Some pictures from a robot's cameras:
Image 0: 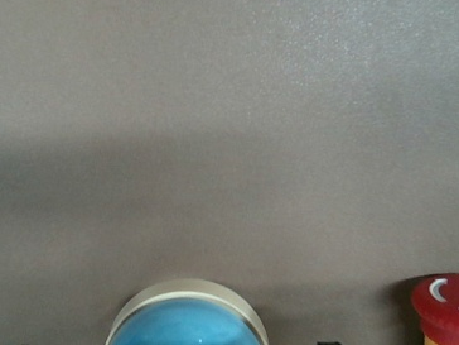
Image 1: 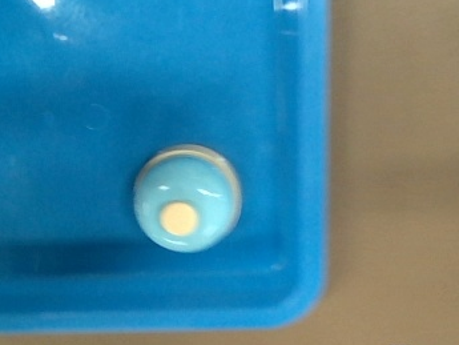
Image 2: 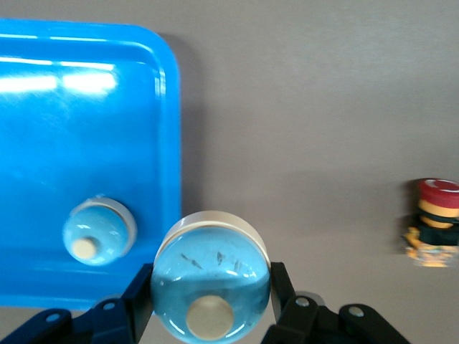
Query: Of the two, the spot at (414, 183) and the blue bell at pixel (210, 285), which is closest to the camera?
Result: blue bell at pixel (210, 285)
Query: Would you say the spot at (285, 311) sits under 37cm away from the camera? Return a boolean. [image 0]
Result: True
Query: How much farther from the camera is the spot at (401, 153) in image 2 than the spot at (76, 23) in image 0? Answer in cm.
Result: 8.1
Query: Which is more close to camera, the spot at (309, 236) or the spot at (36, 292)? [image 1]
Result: spot at (309, 236)
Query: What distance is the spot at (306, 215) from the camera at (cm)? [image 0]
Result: 18.4
